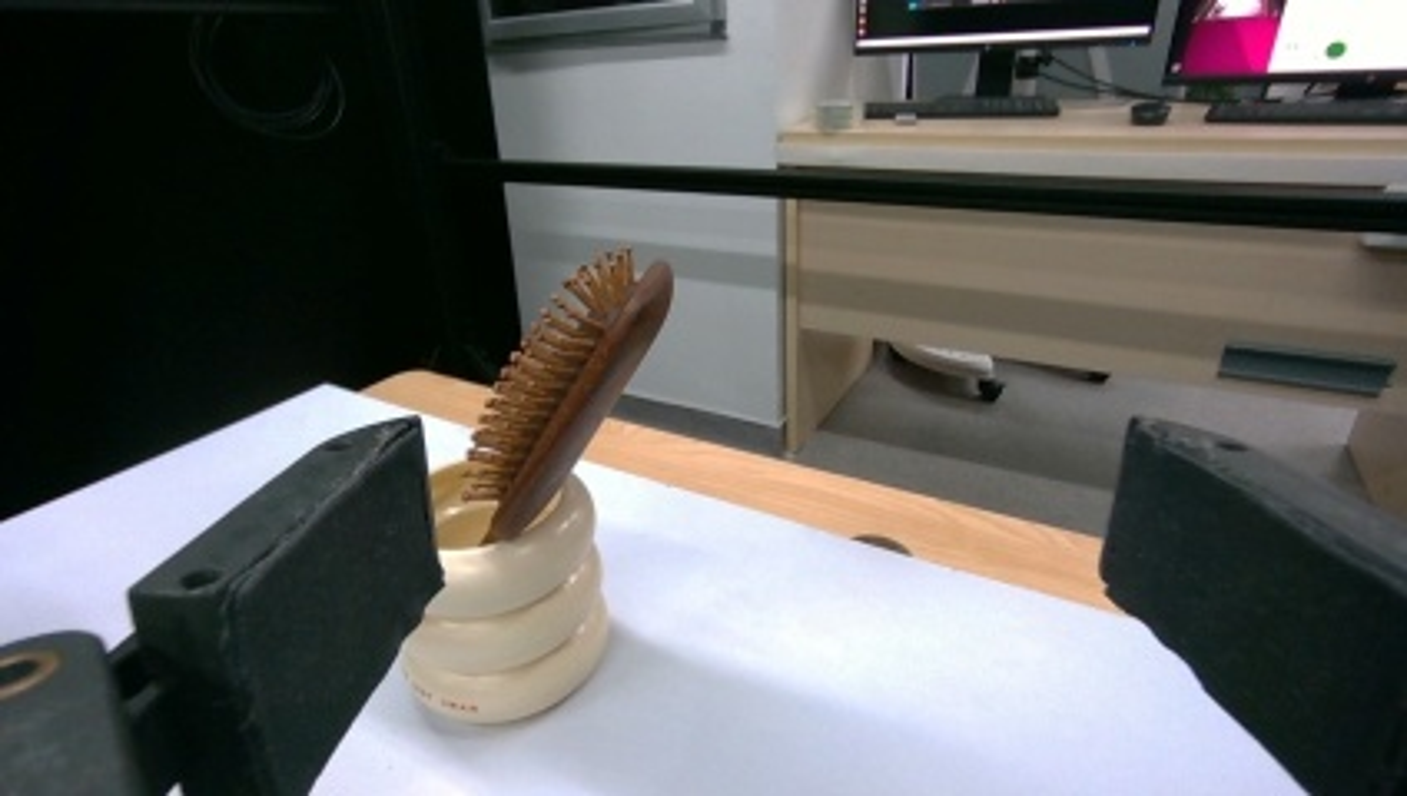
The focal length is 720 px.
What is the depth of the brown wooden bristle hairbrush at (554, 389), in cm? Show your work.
Physical size ≈ 4.2 cm
Edge pixels: (512, 362), (601, 419)
Size in pixels = √((601 - 512)² + (419 - 362)²) = 106 px
Distance from the camera = focal length × physical size / size in pixels = 720 × 4.2 / 106 = 28.5 cm
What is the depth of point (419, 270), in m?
1.638
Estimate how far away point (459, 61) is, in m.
1.446
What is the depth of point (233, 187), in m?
1.343
